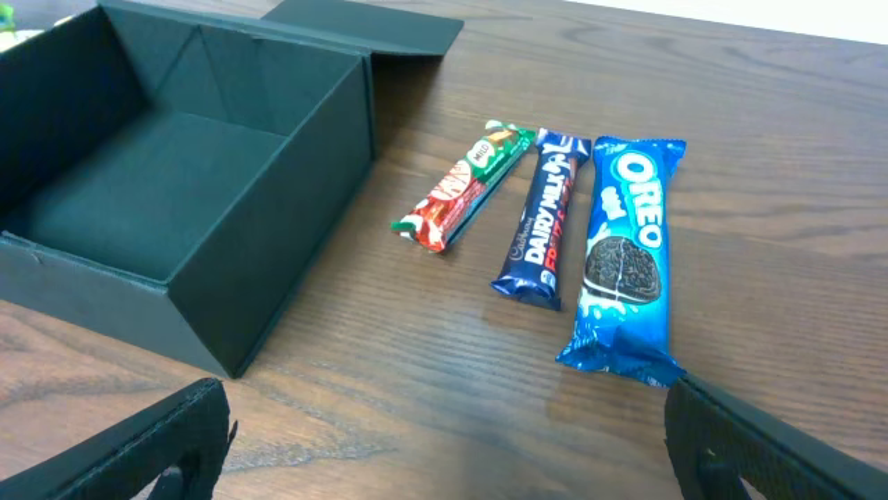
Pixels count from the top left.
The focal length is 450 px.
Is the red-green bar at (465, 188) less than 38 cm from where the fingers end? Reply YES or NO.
YES
